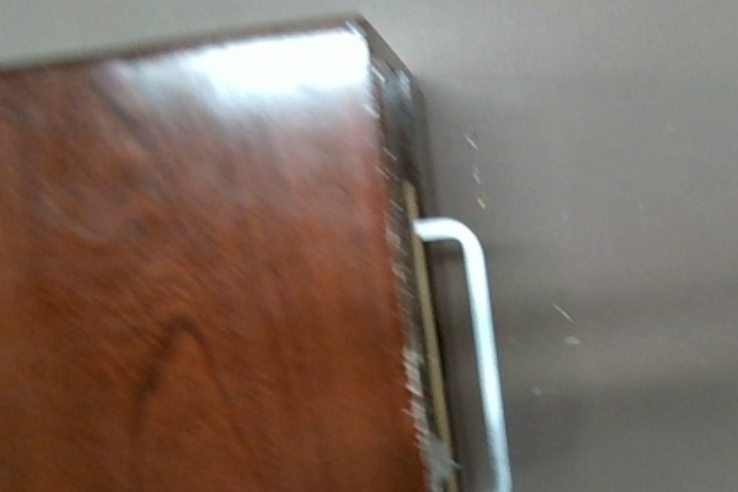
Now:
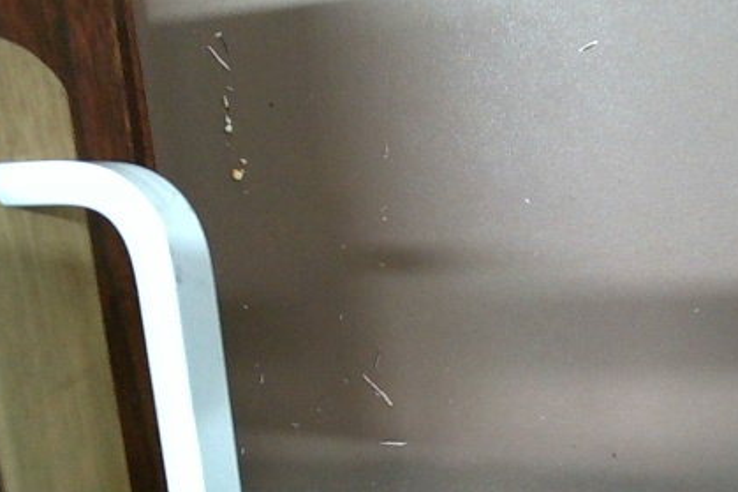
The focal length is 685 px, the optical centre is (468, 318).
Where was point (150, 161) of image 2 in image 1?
[429, 200]
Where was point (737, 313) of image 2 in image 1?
out of view
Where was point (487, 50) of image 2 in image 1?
[617, 134]
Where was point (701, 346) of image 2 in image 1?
[725, 268]
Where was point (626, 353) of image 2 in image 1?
[690, 276]
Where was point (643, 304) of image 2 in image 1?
[697, 251]
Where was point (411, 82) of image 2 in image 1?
[579, 151]
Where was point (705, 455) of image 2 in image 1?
[730, 322]
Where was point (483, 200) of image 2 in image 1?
[617, 207]
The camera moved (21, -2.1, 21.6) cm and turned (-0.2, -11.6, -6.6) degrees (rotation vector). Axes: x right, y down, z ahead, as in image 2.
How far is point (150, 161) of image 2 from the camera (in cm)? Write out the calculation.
Same point in image 1: (429, 200)
Lens distortion: small
Without the rotation = (429, 200) rotated by (0.2, 11.6, 6.6) degrees = (582, 201)
Parallax in x = 582 - 150 = 432 px
Pixels from centre = 582 - 468 = 114 px
Depth = (focal length · move right - pixels from centre · move ahead) / parallax = (685 · 21 - 114 · 21.6) / 432 = (14385 - 2462.4) / 432 = 11922.6 / 432 = 27.6 cm
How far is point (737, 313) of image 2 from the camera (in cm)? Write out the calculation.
Same point in image 1: out of view, so can't triangulate
Depth ≈ 23.8 cm
